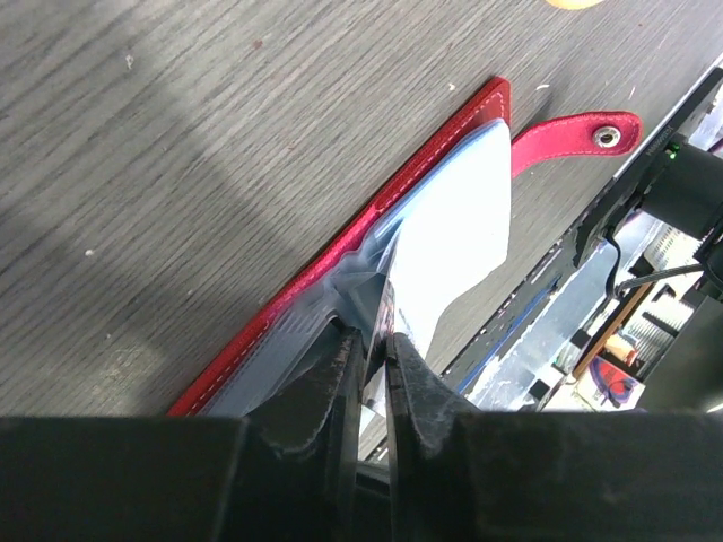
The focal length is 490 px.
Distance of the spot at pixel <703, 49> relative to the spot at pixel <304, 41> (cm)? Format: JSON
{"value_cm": 36.1}
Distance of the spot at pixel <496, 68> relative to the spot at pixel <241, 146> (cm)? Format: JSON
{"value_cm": 8.9}
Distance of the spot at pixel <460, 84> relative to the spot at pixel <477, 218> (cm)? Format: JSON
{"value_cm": 5.6}
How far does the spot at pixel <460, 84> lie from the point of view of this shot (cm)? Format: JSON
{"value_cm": 13.5}
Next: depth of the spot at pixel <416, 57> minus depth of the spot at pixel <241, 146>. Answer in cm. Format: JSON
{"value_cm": 2.1}
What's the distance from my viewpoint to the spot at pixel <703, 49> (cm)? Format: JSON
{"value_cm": 32.8}
